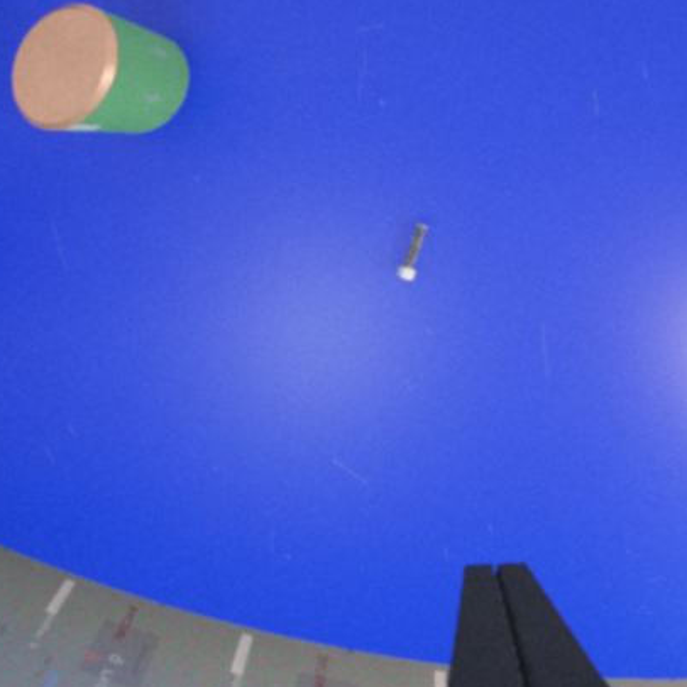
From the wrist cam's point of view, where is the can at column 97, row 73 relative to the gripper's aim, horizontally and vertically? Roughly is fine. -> Left 7 inches / up 5 inches.
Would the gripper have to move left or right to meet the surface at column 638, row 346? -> Right.
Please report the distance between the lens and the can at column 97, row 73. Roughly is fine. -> ~8 inches.
